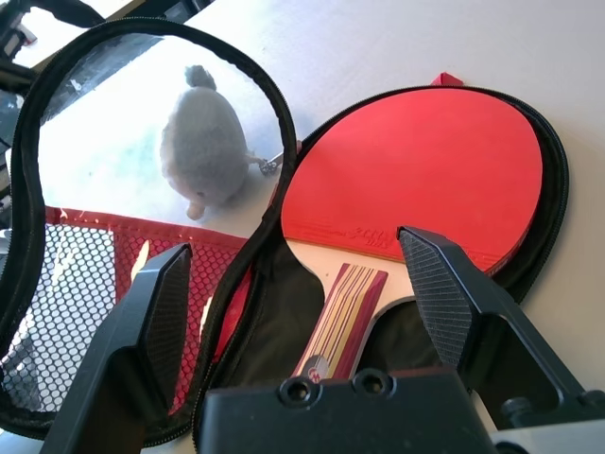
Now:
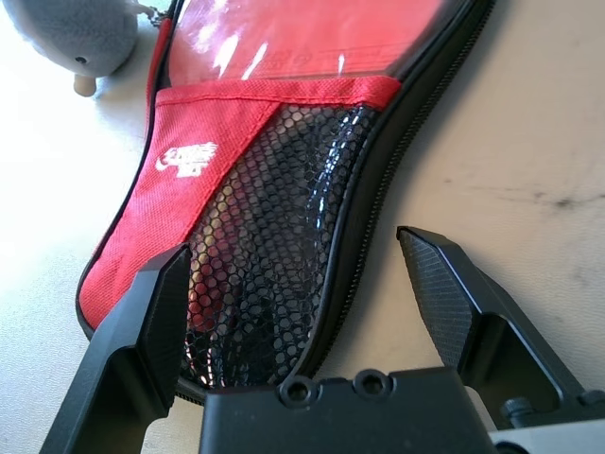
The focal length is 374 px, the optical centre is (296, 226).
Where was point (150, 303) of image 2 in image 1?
on the gripper
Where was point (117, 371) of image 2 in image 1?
on the gripper
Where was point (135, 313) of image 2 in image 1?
on the gripper
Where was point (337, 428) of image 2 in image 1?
on the gripper
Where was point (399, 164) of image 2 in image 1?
hidden
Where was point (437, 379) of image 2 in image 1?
on the gripper
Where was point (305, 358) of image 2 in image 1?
out of view
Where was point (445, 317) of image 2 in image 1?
on the gripper
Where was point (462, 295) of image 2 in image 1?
on the gripper
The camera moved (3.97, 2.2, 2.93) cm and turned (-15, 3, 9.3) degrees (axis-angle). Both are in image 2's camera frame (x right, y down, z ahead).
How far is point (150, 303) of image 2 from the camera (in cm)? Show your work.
Same point in image 1: it moves with the camera, so can't triangulate
Estimated depth ≈ 9.1 cm
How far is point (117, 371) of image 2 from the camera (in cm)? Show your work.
Same point in image 1: it moves with the camera, so can't triangulate
Estimated depth ≈ 7.8 cm
